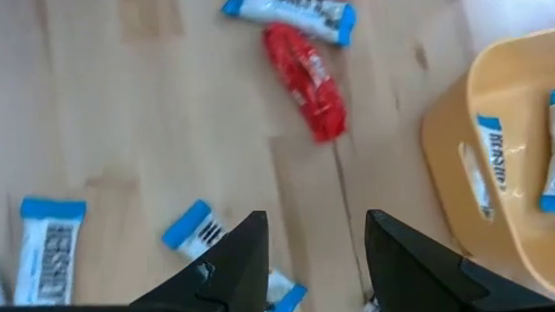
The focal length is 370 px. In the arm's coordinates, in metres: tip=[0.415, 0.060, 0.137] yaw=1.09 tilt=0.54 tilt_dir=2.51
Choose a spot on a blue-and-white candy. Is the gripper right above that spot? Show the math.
Blue-and-white candy: pixel (200, 230)
Spot straight below the gripper: (287, 233)
Gap right in the picture ≈ -0.056 m
Gap up in the picture ≈ 0.001 m
Picture right, in the arm's axes = (cos(yaw), sin(yaw)) = (cos(1.09), sin(1.09)) = (0.462, 0.887)
Picture up, in the arm's axes = (-sin(yaw), cos(yaw)) = (-0.887, 0.462)
Move = gap right * picture right + gap up * picture up = -0.056 * (0.462, 0.887) + 0.001 * (-0.887, 0.462) = (-0.027, -0.049) m
Goal = tip + move = (0.415, 0.060) + (-0.027, -0.049) = (0.388, 0.011) m
Length of the move = sqrt((-0.027)^2 + (-0.049)^2) = 0.056 m
Lined up (within 0.02 m)? 0.056 >= 0.02, so no
